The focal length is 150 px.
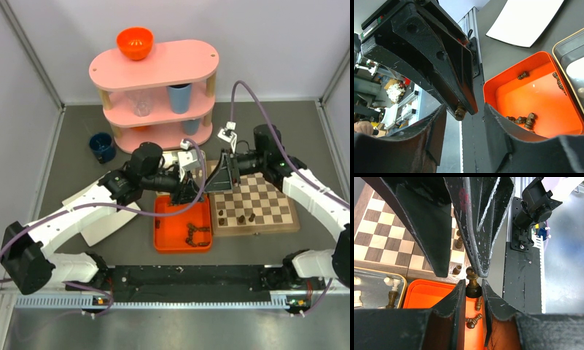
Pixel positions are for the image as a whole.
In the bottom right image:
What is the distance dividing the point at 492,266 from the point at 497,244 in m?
0.071

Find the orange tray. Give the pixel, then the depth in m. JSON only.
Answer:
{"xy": [425, 294], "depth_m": 0.337}

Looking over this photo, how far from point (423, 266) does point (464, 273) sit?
0.095 meters

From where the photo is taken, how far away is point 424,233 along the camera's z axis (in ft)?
0.387

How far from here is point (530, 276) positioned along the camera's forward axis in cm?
41.8

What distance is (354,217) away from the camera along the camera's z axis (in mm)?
331

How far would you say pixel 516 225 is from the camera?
45.0cm

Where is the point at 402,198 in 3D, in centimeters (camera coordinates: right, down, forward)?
(-4.6, -4.5, 10.3)

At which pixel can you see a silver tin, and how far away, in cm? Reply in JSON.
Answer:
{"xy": [372, 283], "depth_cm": 31.6}

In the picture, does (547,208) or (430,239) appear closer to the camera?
(430,239)

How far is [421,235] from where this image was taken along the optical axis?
116mm

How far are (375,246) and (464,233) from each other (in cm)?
30.4

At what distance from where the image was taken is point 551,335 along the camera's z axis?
0.099ft

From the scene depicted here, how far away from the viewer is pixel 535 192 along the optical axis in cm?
34.4

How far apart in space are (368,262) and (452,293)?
28.2cm

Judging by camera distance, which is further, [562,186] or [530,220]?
[530,220]

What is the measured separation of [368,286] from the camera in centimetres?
31.2

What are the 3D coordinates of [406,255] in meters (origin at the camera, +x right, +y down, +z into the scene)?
(-0.139, -0.018, 0.331)
